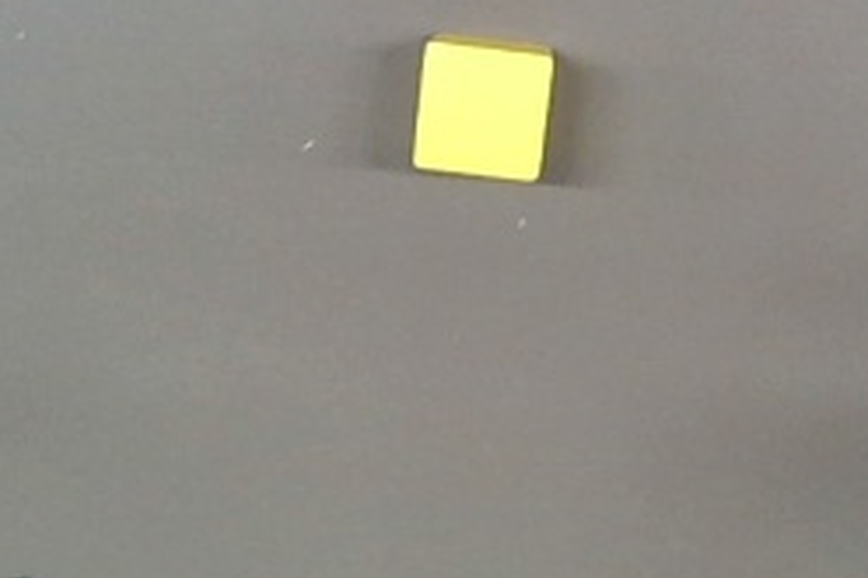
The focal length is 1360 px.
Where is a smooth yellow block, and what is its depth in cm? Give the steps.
Position in the image: (484, 92)
Opposite edges: (476, 176), (491, 44)
Size in pixels = √((491 − 476)² + (176 − 44)²) = 133 px
True size ≈ 5.2 cm
Depth = focal length × true size ÷ size in pixels = 1360 × 5.2 ÷ 133 = 53.2 cm
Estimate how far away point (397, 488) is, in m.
0.600
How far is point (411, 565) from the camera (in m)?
0.605
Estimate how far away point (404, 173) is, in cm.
57.9
